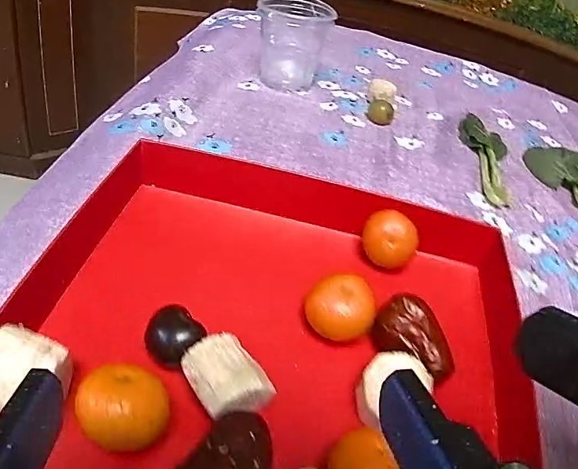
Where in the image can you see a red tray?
(270, 185)

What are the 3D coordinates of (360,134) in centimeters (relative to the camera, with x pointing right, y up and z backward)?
(6.3, 8.6, -41.2)

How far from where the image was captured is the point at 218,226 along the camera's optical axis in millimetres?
284

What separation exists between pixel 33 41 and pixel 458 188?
131.1 centimetres

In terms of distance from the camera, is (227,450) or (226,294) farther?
(226,294)

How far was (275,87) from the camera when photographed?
462 mm

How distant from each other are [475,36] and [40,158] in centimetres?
140.1

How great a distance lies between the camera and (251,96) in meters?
0.44

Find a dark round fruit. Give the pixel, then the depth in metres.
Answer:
(173, 335), 0.196 metres

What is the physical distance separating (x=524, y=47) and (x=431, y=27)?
0.29m

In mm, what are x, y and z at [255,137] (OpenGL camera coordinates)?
(-25, 78, -380)

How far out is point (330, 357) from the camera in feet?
0.74

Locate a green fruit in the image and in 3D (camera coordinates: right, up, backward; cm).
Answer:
(379, 111), at (8.5, 11.2, -43.1)

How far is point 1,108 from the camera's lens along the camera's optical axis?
1.29m

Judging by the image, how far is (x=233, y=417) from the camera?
0.552ft

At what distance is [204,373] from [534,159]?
0.40 meters

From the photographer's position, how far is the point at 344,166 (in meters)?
0.36

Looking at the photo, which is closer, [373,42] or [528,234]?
[528,234]

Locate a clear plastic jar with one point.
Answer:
[294,41]

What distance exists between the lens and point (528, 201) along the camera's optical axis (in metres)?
0.39

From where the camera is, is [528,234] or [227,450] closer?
[227,450]
